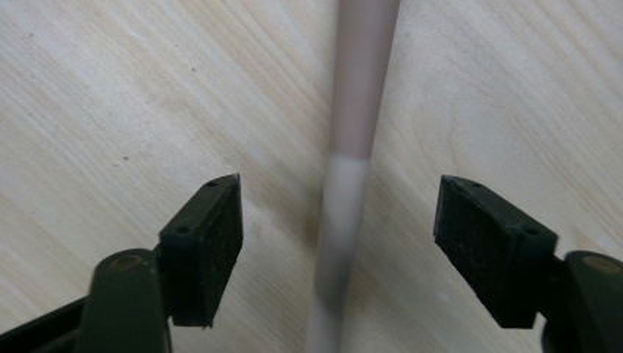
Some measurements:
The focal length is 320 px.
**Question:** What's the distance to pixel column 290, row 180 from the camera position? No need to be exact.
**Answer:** approximately 12 centimetres

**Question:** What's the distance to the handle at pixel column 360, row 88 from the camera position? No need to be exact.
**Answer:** approximately 11 centimetres

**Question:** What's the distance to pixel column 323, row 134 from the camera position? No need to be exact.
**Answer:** approximately 12 centimetres

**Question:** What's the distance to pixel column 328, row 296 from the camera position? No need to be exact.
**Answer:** approximately 12 centimetres

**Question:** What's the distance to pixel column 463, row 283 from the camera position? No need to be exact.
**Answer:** approximately 13 centimetres

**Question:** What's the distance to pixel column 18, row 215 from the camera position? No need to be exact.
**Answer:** approximately 13 centimetres

